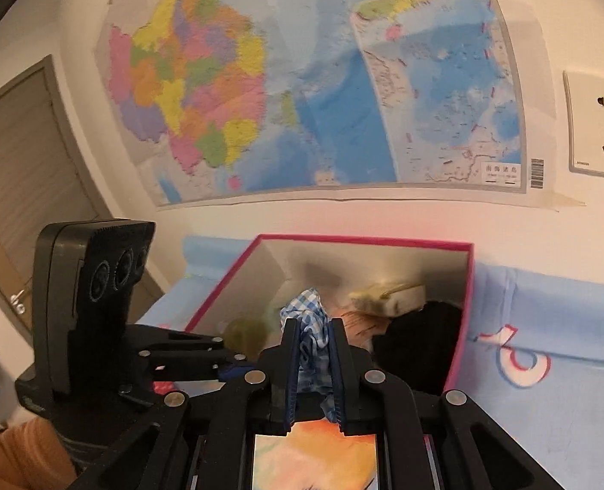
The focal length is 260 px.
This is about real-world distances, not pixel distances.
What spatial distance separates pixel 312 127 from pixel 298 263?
7.35 inches

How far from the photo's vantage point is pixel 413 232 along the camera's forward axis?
0.926 feet

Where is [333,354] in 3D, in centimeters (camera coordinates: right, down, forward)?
(1.1, 4.1, 9.2)

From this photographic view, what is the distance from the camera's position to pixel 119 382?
94 millimetres

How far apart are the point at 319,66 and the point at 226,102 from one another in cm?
15.5

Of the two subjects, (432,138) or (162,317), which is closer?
(432,138)

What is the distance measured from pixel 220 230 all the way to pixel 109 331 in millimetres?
477

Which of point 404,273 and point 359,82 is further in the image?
point 404,273

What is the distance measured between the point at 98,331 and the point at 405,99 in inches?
10.71

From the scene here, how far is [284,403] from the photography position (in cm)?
6.8

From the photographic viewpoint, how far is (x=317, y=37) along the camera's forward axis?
0.652 feet

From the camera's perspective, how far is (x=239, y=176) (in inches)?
16.02

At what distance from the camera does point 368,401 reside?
0.220 ft

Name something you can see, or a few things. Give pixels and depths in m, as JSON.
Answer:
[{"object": "wall map", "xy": [314, 86], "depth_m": 0.239}]

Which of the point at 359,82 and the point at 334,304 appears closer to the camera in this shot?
the point at 359,82

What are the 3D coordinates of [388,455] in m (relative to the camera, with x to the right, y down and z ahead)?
(0.019, 0.048, 0.043)

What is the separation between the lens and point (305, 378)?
0.118m

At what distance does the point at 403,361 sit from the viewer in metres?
0.201
